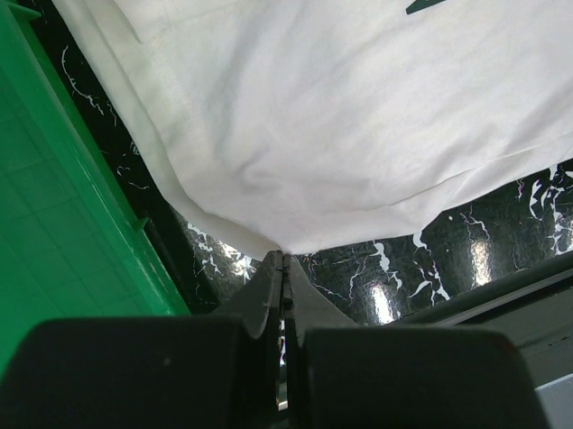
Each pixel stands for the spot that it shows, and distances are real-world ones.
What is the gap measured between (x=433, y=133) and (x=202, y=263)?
0.644ft

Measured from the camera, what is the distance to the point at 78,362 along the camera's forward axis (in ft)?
0.106

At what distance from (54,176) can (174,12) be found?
0.126 meters

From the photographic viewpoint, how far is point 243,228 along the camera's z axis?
0.247 m

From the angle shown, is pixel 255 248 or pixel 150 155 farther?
pixel 255 248

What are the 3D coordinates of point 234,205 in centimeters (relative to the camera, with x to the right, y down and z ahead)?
(-3.5, -0.6, 23.9)

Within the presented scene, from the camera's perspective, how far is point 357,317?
1.010 feet

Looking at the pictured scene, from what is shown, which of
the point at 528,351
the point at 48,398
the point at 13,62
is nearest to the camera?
the point at 48,398

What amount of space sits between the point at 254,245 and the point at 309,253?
4.9 centimetres

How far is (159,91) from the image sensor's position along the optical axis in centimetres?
21.2

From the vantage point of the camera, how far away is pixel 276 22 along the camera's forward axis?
0.208 metres

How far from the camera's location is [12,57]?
15.0 cm

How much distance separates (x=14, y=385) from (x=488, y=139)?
0.302 meters

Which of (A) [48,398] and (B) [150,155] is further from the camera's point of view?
(B) [150,155]

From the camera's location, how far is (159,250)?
254mm

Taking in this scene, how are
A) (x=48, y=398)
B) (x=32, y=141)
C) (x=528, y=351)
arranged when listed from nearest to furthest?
(x=48, y=398) → (x=32, y=141) → (x=528, y=351)

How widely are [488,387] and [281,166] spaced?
21.5 centimetres

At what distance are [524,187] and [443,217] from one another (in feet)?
0.243

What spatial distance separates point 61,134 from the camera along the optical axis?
162 millimetres

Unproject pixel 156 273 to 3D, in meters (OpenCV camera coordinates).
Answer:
(-0.075, 0.034, 0.203)

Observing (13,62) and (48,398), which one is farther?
(13,62)

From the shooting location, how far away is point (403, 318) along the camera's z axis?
0.317 meters

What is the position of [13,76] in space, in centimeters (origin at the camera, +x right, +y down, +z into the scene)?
(-11.8, -6.0, 15.1)
